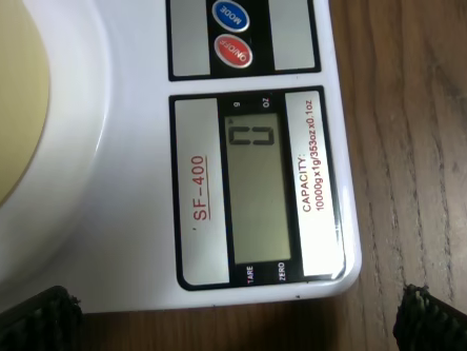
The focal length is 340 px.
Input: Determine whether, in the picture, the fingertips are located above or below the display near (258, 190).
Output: Below
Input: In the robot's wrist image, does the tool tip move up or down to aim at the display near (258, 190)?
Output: Up
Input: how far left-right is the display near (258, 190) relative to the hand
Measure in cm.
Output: Right 0.7 centimeters
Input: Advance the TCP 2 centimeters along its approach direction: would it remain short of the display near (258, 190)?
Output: Yes
